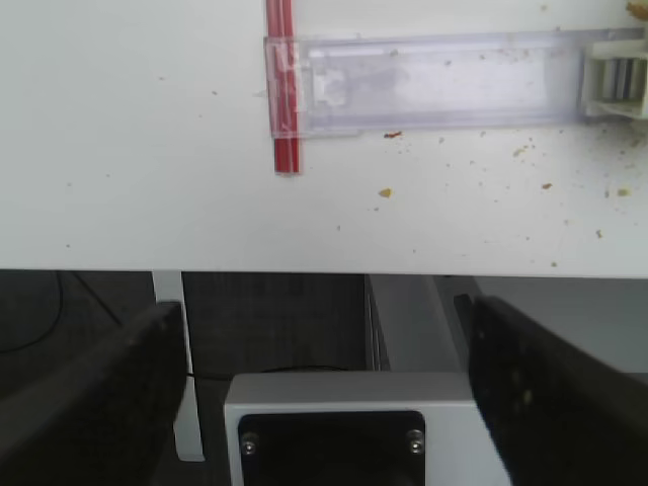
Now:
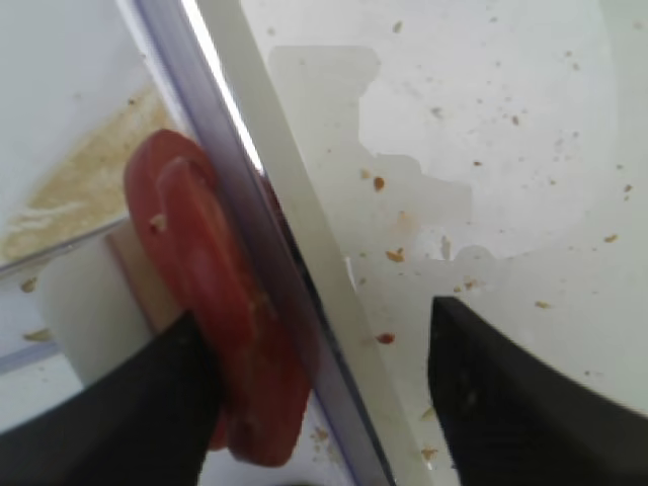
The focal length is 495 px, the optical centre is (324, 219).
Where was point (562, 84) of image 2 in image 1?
out of view
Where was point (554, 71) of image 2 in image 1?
out of view
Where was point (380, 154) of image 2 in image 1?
out of view
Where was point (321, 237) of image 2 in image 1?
out of view
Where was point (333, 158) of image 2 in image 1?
out of view
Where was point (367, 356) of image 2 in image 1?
out of view
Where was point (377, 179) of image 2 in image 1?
out of view
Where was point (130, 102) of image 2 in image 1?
out of view
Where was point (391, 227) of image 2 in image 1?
out of view
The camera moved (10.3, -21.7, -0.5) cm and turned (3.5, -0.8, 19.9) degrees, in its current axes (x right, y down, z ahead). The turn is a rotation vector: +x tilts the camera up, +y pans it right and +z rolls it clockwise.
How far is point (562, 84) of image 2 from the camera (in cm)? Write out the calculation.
Match in image 1: out of view, so can't triangulate
Depth by eye ≈ 14.8 cm
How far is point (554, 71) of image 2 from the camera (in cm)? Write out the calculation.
Match in image 1: out of view, so can't triangulate
Depth by eye ≈ 14.8 cm
